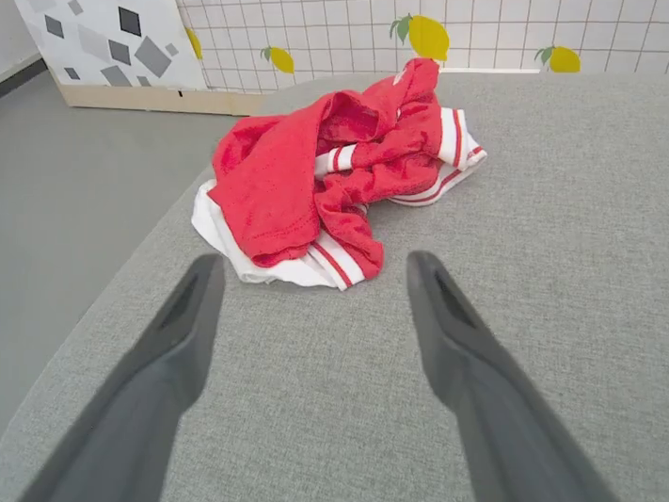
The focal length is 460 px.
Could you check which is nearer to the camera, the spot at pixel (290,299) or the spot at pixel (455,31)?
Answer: spot at pixel (290,299)
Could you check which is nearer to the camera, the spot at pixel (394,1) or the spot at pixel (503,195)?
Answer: spot at pixel (503,195)
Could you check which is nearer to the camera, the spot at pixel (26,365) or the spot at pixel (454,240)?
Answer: spot at pixel (454,240)
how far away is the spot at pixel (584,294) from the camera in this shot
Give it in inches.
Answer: 9.9
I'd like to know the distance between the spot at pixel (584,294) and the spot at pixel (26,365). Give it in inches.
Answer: 33.4
